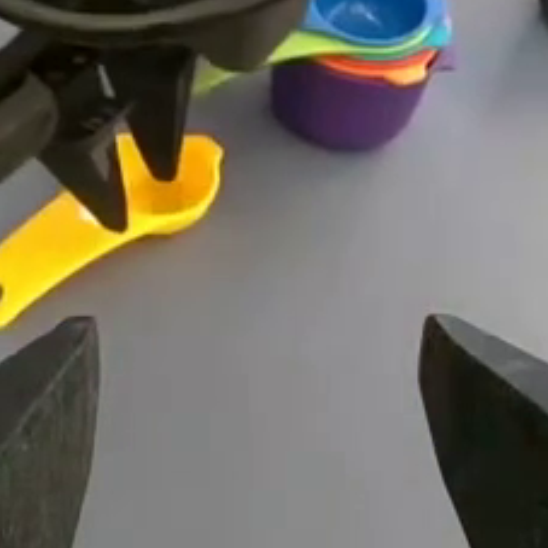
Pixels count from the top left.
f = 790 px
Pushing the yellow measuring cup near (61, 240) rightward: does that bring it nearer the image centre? Yes.
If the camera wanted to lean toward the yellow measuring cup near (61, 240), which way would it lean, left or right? Left.
